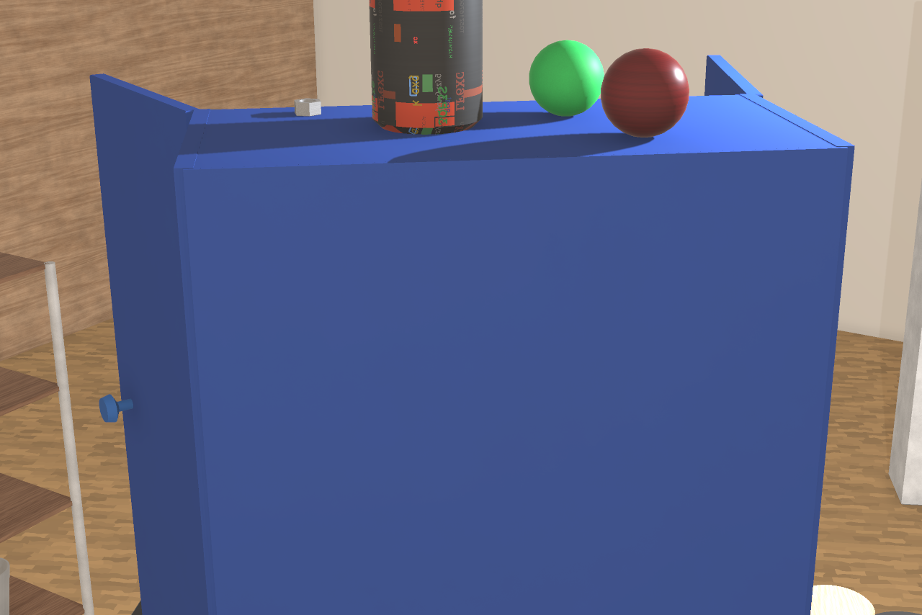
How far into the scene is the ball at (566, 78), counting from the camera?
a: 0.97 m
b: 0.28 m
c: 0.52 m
a
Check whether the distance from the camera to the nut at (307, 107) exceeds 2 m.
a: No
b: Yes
a
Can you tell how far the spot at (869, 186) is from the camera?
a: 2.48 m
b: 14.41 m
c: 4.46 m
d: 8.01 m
c
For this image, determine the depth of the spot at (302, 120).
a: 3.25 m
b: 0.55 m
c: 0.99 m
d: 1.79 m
c
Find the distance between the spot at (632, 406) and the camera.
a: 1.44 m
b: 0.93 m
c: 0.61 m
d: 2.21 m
b
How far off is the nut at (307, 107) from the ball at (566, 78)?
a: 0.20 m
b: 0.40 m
a
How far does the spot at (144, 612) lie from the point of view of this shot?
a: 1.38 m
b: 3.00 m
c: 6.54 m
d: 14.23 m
a
